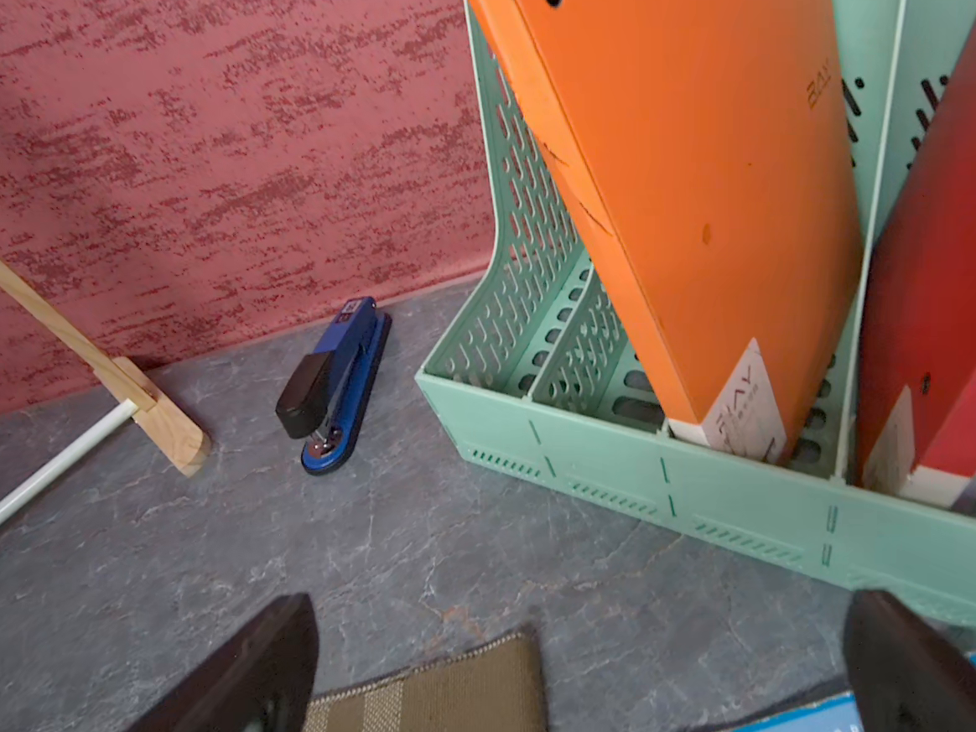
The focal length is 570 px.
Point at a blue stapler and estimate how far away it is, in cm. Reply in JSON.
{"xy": [322, 405], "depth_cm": 42.6}
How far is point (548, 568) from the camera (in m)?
0.34
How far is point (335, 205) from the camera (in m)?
0.53
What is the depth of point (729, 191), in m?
0.26
